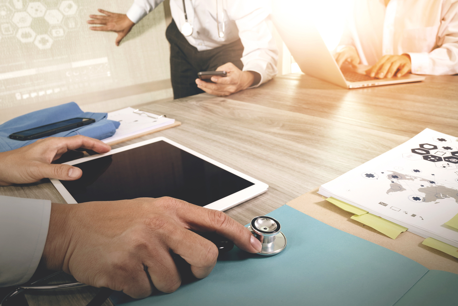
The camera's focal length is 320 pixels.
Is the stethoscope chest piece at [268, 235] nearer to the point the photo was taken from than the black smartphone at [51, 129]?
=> yes
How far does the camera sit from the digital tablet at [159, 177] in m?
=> I'd estimate 0.433 m.
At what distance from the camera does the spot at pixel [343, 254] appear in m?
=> Around 0.298 m.
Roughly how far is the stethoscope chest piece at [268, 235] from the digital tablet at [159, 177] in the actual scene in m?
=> Approximately 0.191 m.
